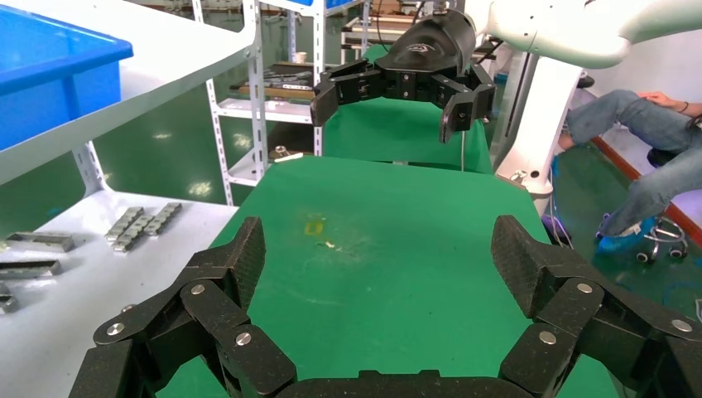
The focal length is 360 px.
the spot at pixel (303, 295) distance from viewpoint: 48.9 centimetres.
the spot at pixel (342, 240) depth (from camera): 58.5 centimetres.
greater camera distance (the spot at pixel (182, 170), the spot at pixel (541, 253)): The spot at pixel (182, 170).
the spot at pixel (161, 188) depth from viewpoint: 200.6 centimetres.
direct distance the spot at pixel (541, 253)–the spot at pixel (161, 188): 219.9 centimetres.
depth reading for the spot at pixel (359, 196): 69.4 centimetres.
